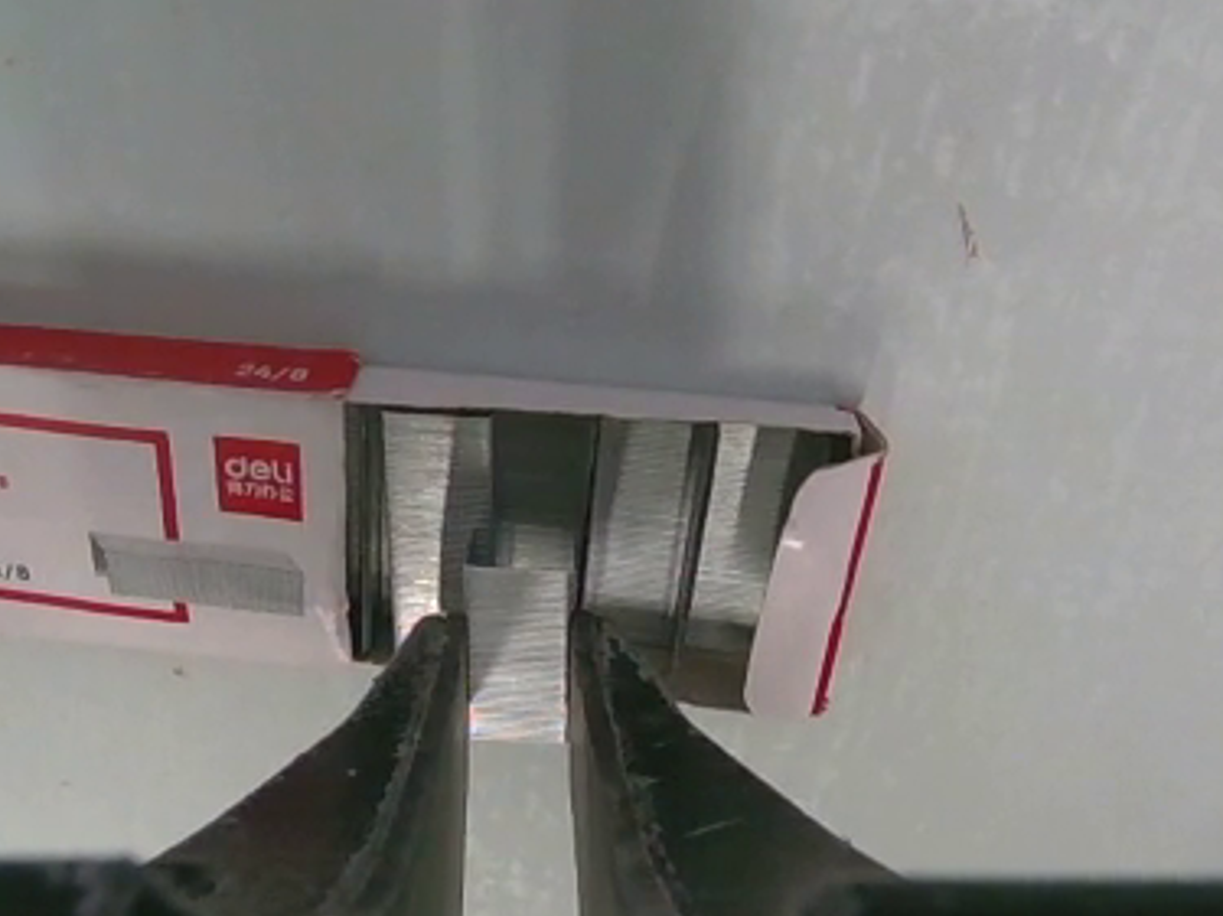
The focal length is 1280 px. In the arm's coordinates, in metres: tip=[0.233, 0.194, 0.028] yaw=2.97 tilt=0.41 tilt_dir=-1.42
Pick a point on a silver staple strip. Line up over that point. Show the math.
Silver staple strip: at (516, 598)
Going straight down, the gripper lands at: (527, 616)
Offset right in the image: about -0.001 m
Offset up in the image: about 0.003 m
Image right, in the arm's axes = (cos(yaw), sin(yaw)) = (cos(2.97), sin(2.97)) = (-0.985, 0.171)
Image up, in the arm's axes = (-sin(yaw), cos(yaw)) = (-0.171, -0.985)
Move = offset right * image right + offset up * image up = -0.001 * (-0.985, 0.171) + 0.003 * (-0.171, -0.985) = (0.000, -0.003) m
Goal = tip + move = (0.233, 0.194) + (0.000, -0.003) = (0.233, 0.191) m
Distance to move = sqrt(0.000^2 + (-0.003)^2) = 0.003 m
Lined up before the move (within 0.02 m)? 0.003 < 0.02, so yes
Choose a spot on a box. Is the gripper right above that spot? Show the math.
Box: at (60, 503)
Going straight down, the gripper lands at: (527, 616)
Offset right in the image: about -0.054 m
Offset up in the image: about 0.015 m
Image right, in the arm's axes = (cos(yaw), sin(yaw)) = (cos(2.97), sin(2.97)) = (-0.985, 0.171)
Image up, in the arm's axes = (-sin(yaw), cos(yaw)) = (-0.171, -0.985)
Move = offset right * image right + offset up * image up = -0.054 * (-0.985, 0.171) + 0.015 * (-0.171, -0.985) = (0.051, -0.024) m
Goal = tip + move = (0.233, 0.194) + (0.051, -0.024) = (0.284, 0.170) m
Distance to move = sqrt(0.051^2 + (-0.024)^2) = 0.056 m
Lined up (within 0.02 m)? 0.056 >= 0.02, so no
